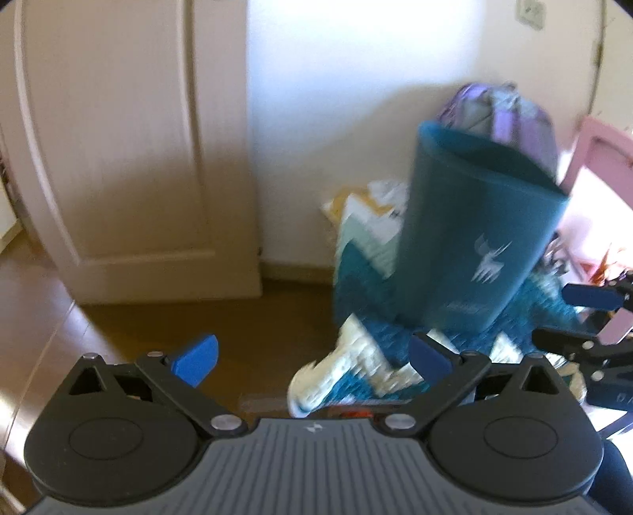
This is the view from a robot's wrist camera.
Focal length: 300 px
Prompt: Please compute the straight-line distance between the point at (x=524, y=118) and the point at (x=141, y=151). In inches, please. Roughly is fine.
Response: 37 in

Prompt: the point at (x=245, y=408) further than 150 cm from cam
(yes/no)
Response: no

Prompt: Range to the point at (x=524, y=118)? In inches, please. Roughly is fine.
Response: 20 in

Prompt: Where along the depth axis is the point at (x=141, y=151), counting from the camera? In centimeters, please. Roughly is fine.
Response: 61 cm

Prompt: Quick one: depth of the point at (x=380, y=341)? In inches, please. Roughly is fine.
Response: 18 in

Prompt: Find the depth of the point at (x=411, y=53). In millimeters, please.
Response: 551 mm

